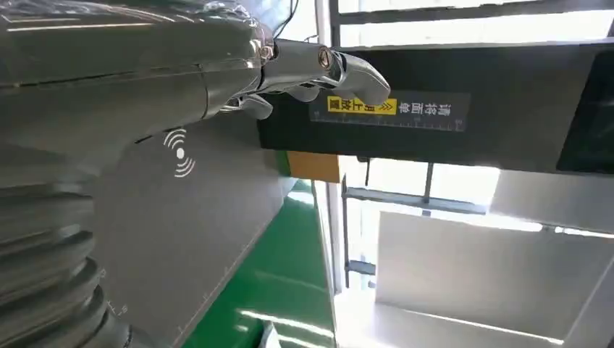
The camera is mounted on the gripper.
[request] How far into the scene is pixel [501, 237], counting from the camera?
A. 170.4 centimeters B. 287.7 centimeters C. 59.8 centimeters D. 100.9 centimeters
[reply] B
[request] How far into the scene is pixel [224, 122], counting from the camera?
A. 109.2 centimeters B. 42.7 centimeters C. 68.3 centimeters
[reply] B
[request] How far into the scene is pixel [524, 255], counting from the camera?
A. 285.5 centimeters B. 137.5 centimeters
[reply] A
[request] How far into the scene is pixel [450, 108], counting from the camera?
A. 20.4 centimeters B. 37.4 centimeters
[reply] B
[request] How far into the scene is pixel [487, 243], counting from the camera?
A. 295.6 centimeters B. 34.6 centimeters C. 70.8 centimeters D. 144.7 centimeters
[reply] A
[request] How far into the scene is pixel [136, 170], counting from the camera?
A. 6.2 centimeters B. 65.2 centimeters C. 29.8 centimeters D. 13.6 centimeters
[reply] C
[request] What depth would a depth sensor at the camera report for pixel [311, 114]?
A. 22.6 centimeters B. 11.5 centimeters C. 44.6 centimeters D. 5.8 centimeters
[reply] C
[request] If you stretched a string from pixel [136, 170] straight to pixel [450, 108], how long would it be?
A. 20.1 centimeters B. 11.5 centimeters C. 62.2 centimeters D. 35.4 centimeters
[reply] D
